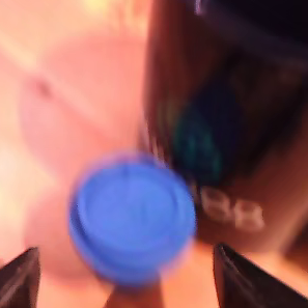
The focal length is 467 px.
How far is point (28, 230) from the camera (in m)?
0.182
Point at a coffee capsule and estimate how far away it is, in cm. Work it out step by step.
Location: (133, 220)
Opposite edges: (84, 175), (175, 261)
Size in the image = √((175 - 84)² + (261 - 175)²) = 125 px
True size ≈ 3.6 cm
Depth = focal length × true size / size in the image = 467 × 3.6 / 125 = 13.4 cm
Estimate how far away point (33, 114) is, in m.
0.215
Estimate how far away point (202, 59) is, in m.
0.112
